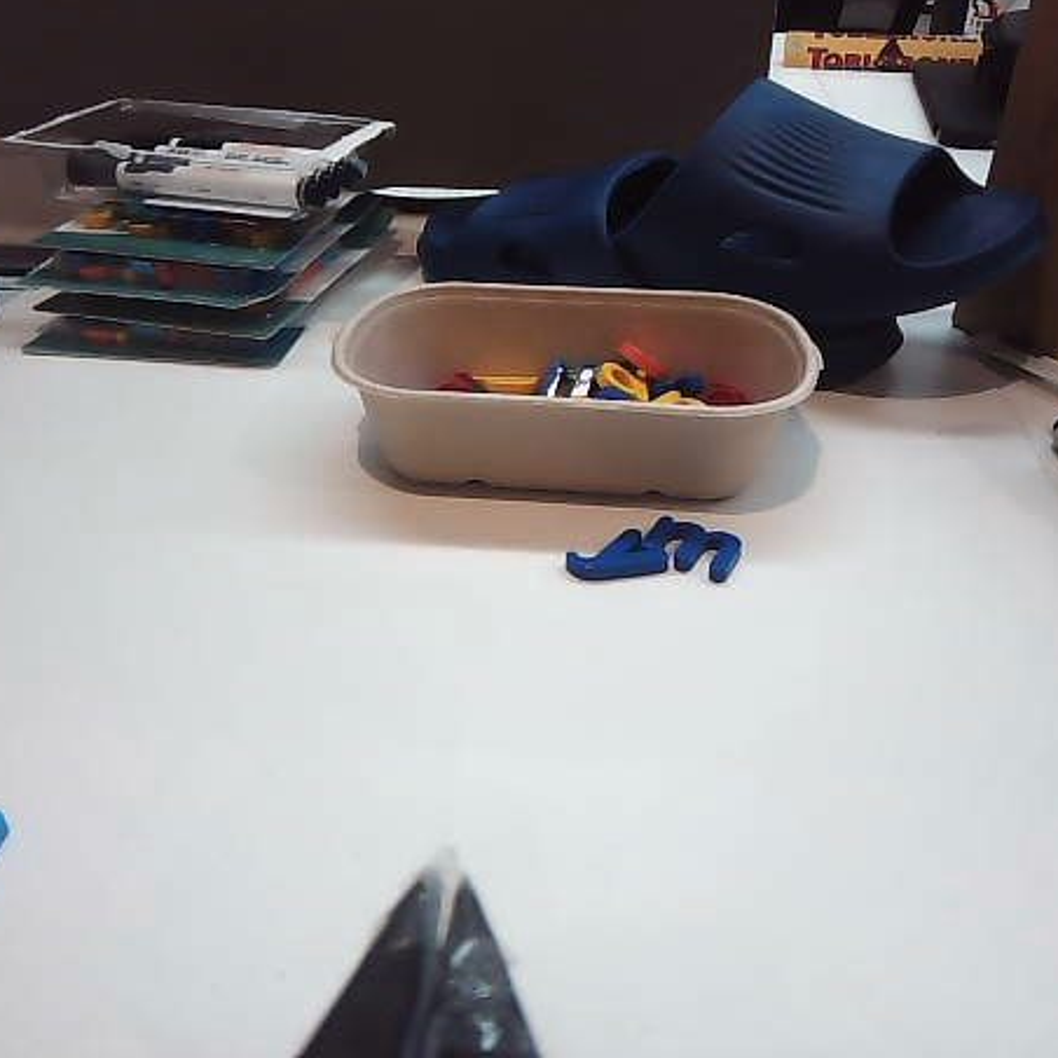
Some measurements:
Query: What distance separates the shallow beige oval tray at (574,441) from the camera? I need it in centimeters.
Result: 39.7 centimeters
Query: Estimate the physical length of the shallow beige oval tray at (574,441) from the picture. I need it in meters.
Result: 0.172 meters
